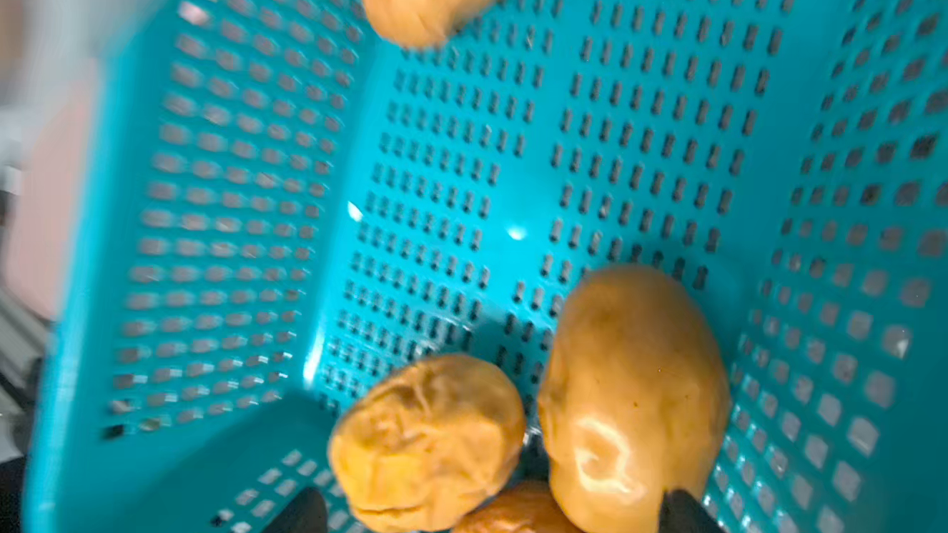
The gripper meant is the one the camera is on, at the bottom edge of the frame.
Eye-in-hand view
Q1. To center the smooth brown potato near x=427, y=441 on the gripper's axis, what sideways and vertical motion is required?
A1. Left by 2.8 centimeters and down by 5.7 centimeters

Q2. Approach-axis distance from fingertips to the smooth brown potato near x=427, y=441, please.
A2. 6.6 centimeters

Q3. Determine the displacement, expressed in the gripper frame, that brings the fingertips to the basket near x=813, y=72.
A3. Right by 11.5 centimeters, up by 5.9 centimeters and forward by 12.4 centimeters

